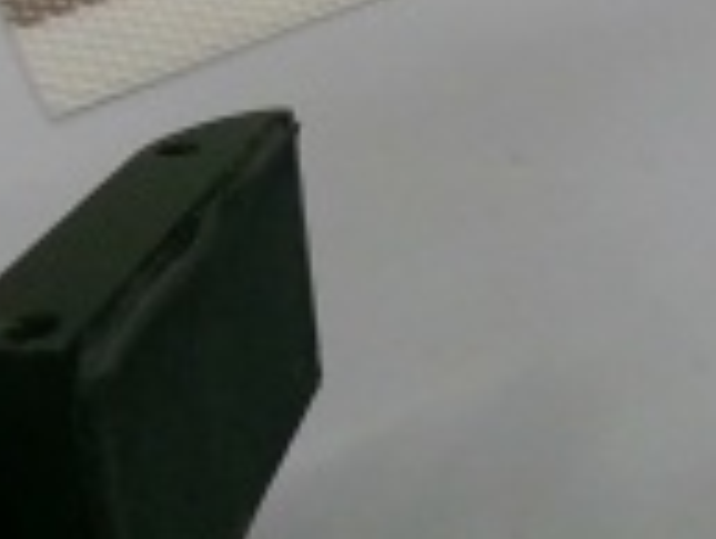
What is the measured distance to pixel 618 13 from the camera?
156 mm

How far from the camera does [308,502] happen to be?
0.133 meters

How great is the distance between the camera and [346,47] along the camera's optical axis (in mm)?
161

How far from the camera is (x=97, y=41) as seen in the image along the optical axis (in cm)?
16.9

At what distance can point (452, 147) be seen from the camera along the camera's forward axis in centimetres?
15.0

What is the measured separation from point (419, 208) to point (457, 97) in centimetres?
1.7

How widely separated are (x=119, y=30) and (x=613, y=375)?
0.268ft

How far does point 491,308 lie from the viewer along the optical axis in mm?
139

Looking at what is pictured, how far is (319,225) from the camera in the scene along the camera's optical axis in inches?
5.89

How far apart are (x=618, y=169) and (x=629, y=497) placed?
0.041 metres

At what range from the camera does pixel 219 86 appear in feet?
0.531

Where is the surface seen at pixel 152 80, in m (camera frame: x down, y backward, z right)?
(-0.024, -0.164, -0.025)

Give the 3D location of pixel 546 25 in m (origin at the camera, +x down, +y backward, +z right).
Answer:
(-0.032, -0.157, 0.025)

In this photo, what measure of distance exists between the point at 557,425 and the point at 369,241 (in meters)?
0.032

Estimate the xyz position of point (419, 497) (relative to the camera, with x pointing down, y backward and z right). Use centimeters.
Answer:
(2.4, -13.0, 0.7)

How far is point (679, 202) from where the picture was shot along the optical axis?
14.0 centimetres
